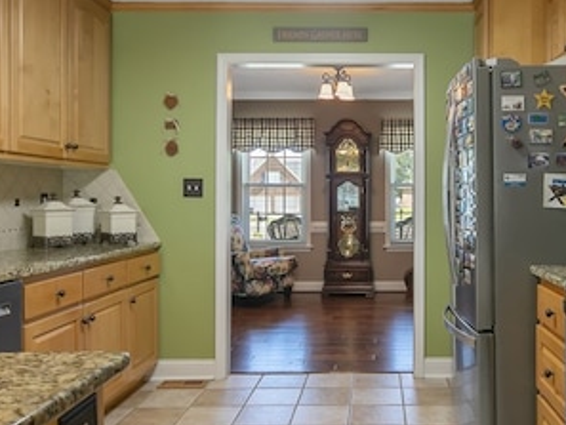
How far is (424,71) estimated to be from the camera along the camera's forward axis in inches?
137

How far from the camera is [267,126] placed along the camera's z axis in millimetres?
7064

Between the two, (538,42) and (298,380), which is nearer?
(538,42)

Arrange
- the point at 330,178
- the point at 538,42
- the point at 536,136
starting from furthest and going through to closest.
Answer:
the point at 330,178
the point at 538,42
the point at 536,136

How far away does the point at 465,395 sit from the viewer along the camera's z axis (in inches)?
96.8

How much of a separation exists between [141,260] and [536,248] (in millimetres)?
2302

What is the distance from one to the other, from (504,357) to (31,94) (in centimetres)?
255

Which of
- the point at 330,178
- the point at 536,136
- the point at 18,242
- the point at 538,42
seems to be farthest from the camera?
the point at 330,178

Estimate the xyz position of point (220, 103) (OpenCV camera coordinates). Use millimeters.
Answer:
(-375, -699, 3722)

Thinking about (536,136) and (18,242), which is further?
(18,242)

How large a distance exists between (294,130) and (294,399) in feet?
14.0

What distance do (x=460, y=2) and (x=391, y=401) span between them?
2.43 meters

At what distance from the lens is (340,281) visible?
6571 mm

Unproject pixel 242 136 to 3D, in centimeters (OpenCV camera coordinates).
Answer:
(-44, -94, 710)

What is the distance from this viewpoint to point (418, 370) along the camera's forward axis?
352 cm

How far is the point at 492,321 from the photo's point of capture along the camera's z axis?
223cm

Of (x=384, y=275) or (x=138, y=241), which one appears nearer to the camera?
(x=138, y=241)

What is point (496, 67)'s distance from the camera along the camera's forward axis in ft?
7.08

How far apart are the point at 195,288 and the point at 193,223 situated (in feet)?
1.35

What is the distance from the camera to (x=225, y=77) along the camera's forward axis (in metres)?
3.73

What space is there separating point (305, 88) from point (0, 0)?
13.5 ft

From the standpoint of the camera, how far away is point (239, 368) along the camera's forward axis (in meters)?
3.93

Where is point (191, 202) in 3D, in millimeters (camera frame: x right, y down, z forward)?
(-552, -67, 3774)
